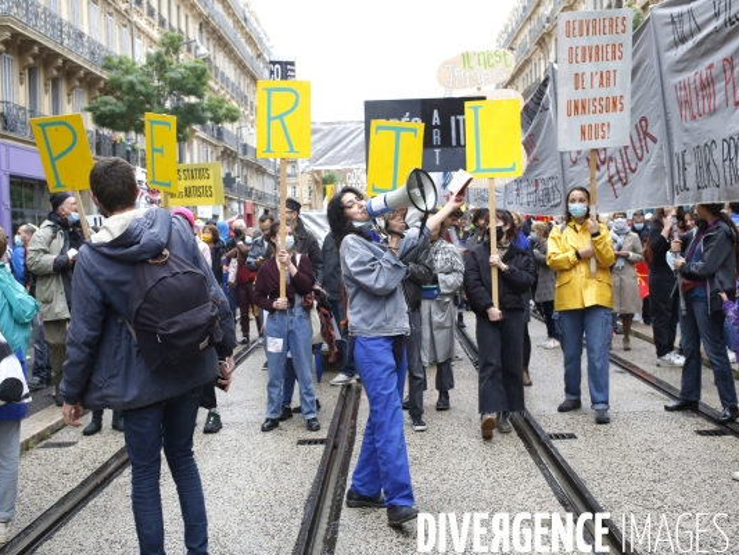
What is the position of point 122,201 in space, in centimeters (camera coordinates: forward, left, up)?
(384, 113, 35)

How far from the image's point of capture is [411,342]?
7.45m

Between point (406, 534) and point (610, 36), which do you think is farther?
point (610, 36)

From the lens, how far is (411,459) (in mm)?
6155

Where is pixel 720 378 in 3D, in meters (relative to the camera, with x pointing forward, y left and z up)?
(6.94, -2.89, -0.83)

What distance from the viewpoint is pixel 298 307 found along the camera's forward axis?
25.0 ft

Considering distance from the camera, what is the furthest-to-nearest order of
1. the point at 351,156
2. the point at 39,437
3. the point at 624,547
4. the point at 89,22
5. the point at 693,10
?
1. the point at 89,22
2. the point at 351,156
3. the point at 39,437
4. the point at 693,10
5. the point at 624,547

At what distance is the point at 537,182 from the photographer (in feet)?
36.2

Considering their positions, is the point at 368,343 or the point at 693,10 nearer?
the point at 368,343

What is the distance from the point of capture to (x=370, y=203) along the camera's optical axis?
16.1 ft

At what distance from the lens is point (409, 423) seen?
24.3 ft

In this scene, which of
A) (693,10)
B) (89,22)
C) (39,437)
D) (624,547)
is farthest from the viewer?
(89,22)

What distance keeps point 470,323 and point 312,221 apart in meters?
3.66

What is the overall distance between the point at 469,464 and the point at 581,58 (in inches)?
142

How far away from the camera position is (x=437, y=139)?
11783mm

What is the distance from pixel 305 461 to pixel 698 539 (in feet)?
9.30

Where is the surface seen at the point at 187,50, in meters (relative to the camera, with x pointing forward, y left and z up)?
(45.66, 9.90, 12.36)

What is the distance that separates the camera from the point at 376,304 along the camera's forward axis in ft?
16.1

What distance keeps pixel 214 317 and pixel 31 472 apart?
320 cm

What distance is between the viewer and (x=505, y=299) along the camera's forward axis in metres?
7.08

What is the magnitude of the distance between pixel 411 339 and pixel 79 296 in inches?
162

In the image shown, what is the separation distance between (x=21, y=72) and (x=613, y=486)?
24.6m

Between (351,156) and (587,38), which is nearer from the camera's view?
(587,38)
